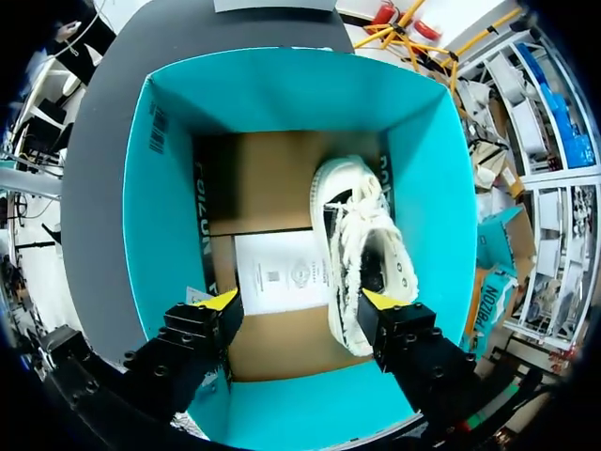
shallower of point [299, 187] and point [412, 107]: point [412, 107]
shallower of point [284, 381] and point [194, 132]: point [194, 132]
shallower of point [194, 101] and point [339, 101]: point [194, 101]
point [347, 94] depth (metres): 0.171
